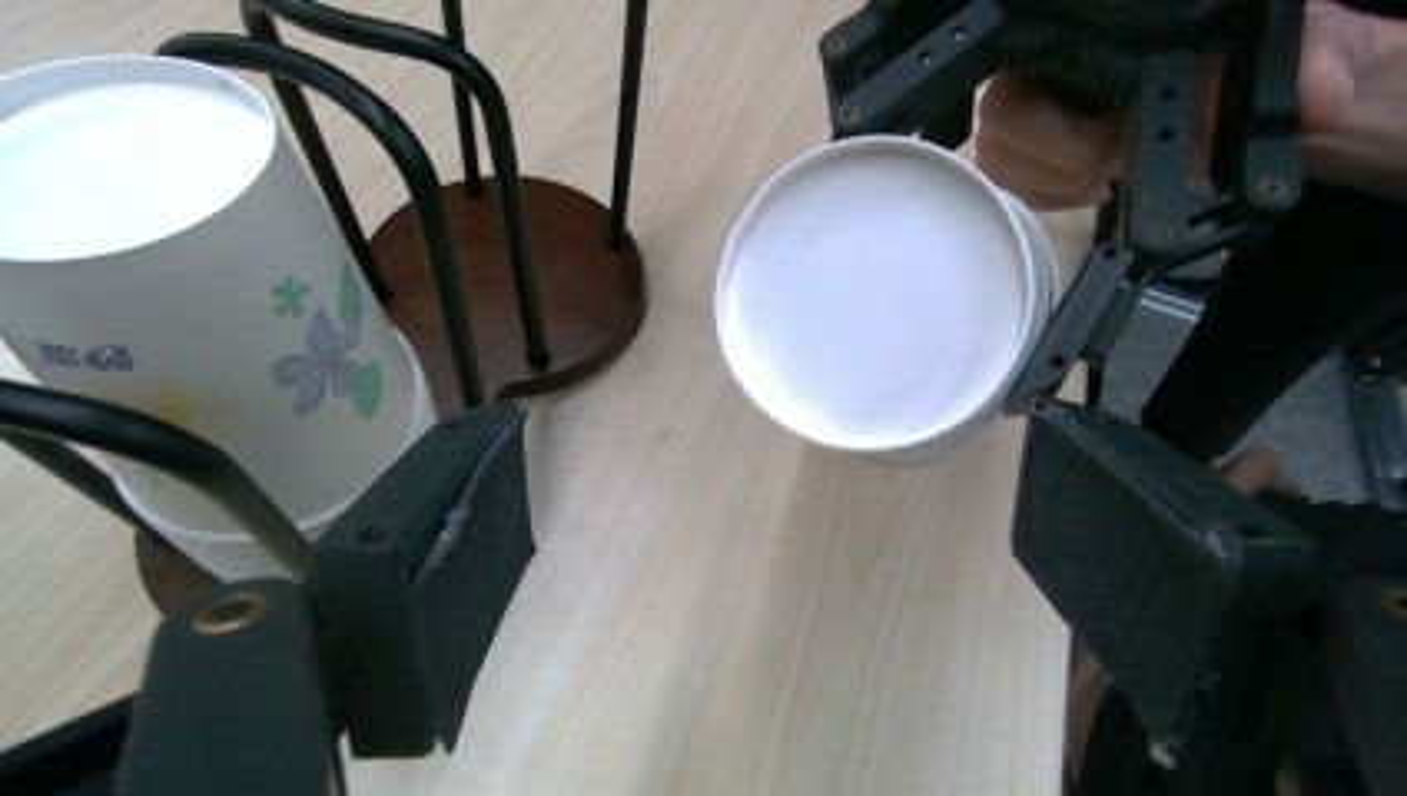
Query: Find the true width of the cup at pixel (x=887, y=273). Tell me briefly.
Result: Roughly 5.4 cm.
